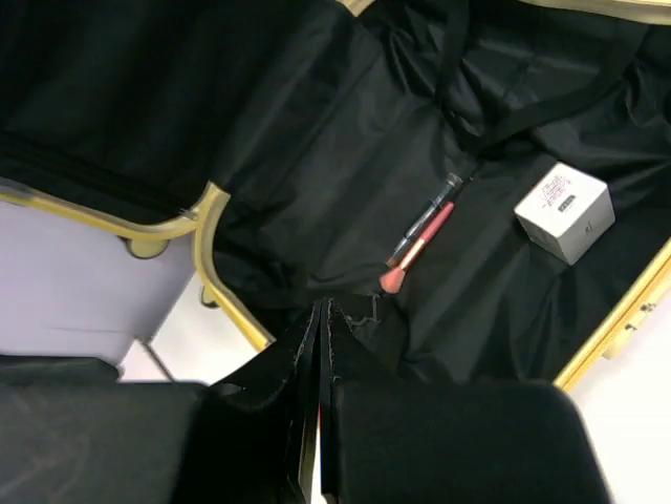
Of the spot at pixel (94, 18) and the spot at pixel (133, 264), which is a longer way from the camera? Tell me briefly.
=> The spot at pixel (133, 264) is the farther one.
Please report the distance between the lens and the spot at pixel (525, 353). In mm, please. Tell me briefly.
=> The depth is 354 mm.
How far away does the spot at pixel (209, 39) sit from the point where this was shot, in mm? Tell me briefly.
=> The depth is 415 mm.
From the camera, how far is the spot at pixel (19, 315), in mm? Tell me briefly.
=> Approximately 516 mm.
